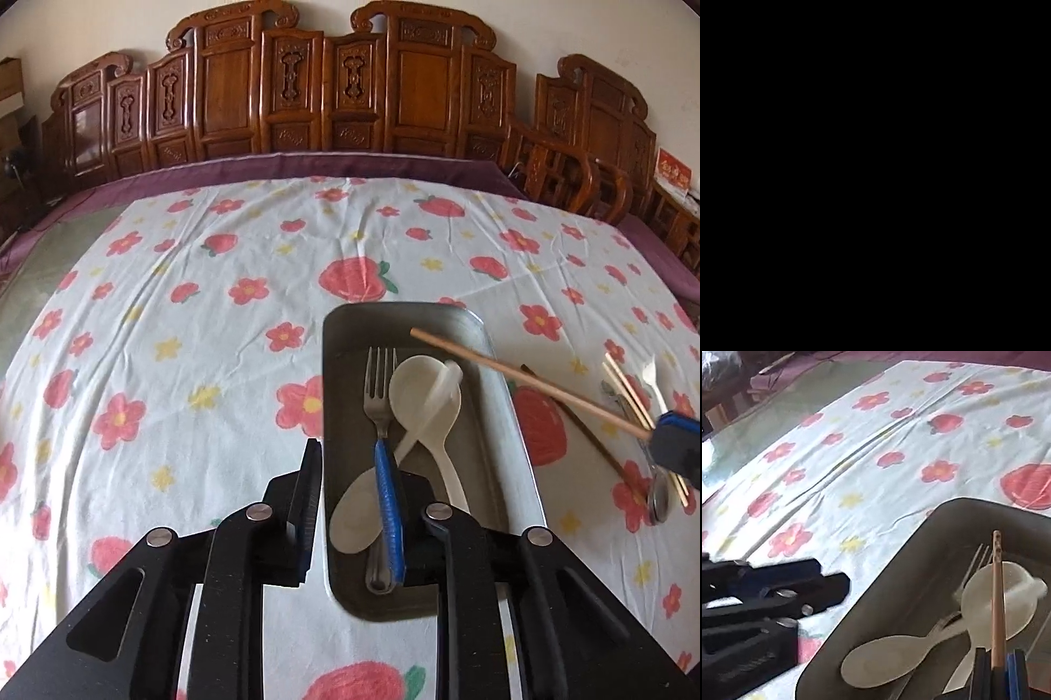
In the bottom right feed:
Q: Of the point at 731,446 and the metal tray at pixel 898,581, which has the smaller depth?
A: the metal tray at pixel 898,581
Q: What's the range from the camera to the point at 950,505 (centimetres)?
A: roughly 31.4 centimetres
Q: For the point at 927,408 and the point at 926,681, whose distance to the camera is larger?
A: the point at 927,408
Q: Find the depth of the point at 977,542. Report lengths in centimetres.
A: roughly 32.3 centimetres
